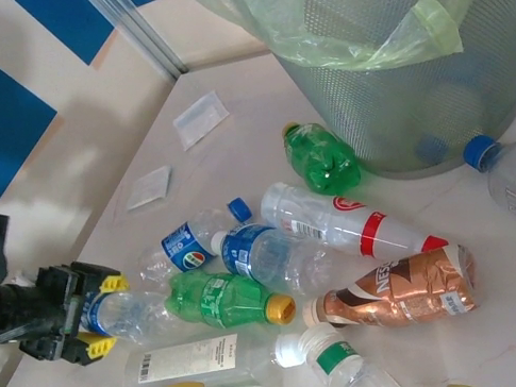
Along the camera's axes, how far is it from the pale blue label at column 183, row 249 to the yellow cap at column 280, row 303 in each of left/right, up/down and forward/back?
127 millimetres to the right, 55 millimetres down and 98 millimetres back.
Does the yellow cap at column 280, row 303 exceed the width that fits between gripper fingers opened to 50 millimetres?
No.
